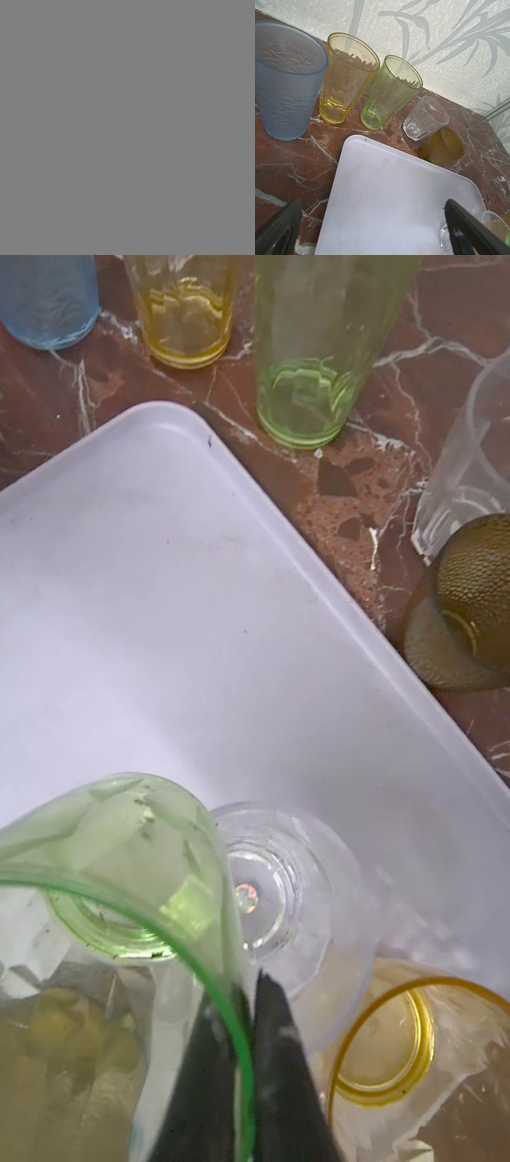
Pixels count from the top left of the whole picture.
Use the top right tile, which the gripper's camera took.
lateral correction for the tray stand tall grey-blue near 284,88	Left 9.3 cm.
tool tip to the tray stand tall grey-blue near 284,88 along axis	8.6 cm.
